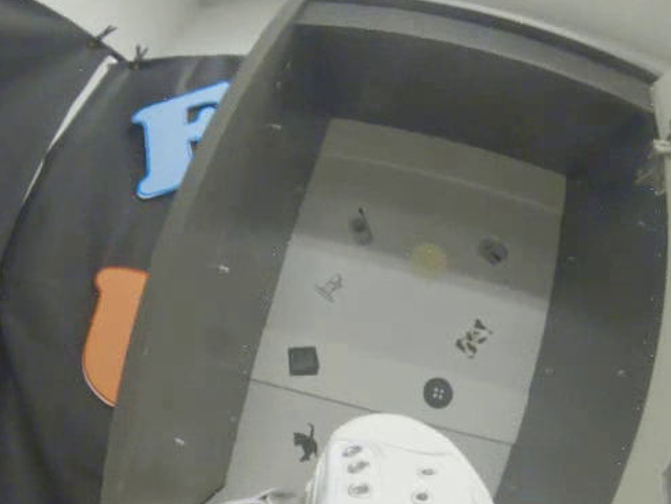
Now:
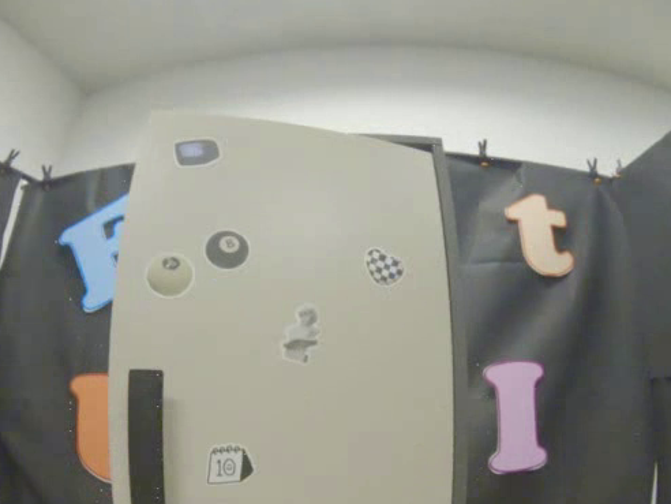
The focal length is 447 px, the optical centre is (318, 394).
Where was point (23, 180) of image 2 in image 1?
[111, 58]
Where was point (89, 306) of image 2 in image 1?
[145, 192]
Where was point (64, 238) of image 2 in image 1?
[139, 116]
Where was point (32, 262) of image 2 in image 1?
[93, 138]
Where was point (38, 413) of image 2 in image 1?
[51, 302]
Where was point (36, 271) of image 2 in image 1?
[95, 147]
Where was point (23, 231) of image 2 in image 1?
[94, 106]
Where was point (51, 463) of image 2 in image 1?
[48, 365]
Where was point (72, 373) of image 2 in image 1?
[103, 264]
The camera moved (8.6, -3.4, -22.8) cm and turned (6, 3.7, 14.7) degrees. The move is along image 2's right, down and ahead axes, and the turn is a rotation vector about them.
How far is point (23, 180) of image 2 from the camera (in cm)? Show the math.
Match in image 1: (111, 58)
Lens distortion: too large to triangulate
Depth by eye ≈ 107.2 cm
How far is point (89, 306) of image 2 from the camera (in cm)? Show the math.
Match in image 1: (145, 192)
Lens distortion: too large to triangulate
Depth by eye ≈ 106.1 cm
